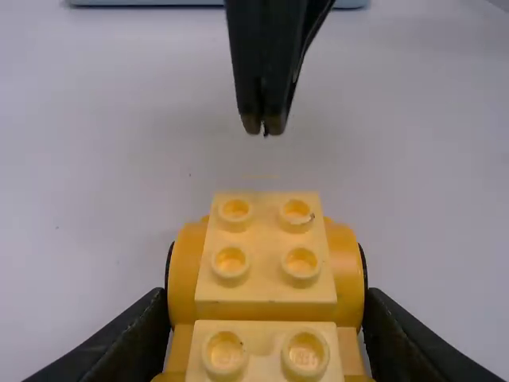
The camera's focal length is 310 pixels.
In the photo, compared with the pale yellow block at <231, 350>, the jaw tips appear higher.
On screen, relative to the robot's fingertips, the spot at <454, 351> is lower.
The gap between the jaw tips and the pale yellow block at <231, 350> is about 3.1 centimeters.
